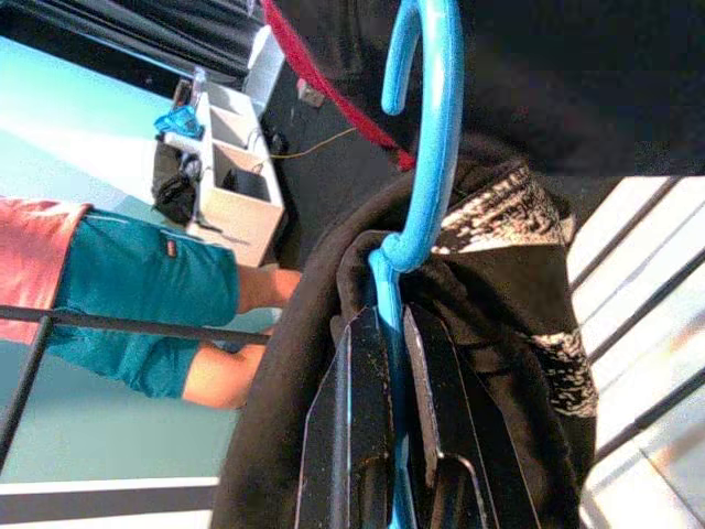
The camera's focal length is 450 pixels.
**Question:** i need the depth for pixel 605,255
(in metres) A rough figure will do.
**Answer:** 0.80 m

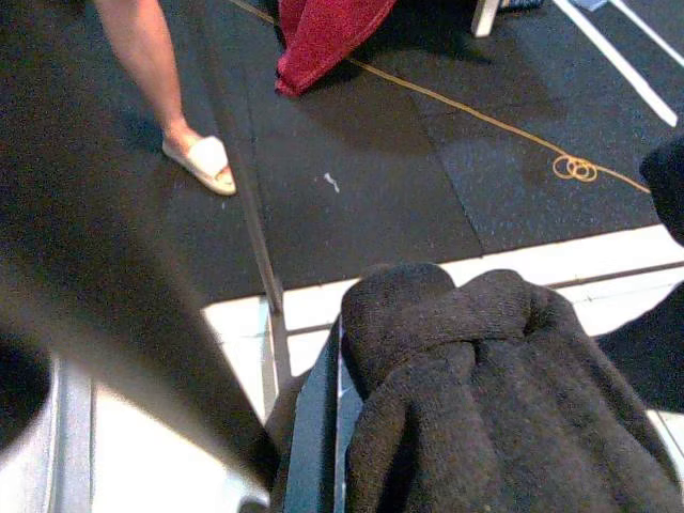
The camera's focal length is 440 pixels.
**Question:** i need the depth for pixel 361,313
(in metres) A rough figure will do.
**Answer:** 0.09 m

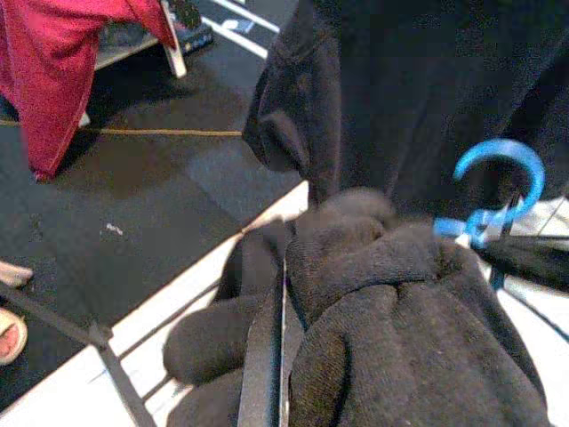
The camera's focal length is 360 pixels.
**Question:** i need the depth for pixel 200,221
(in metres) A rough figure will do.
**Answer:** 1.08 m

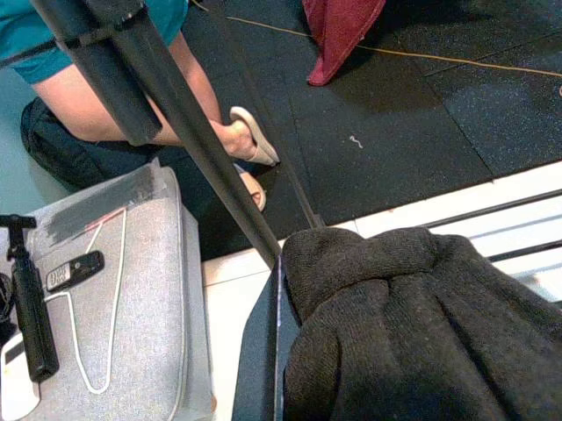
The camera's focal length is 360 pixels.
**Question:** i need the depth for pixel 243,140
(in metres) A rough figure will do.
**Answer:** 0.98 m

